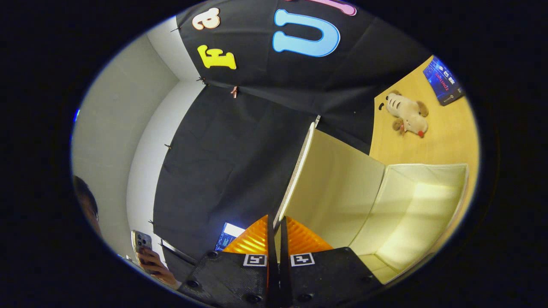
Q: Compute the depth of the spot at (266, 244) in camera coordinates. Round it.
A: 9 cm
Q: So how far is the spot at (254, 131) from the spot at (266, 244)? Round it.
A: 97 cm
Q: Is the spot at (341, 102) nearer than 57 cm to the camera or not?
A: no
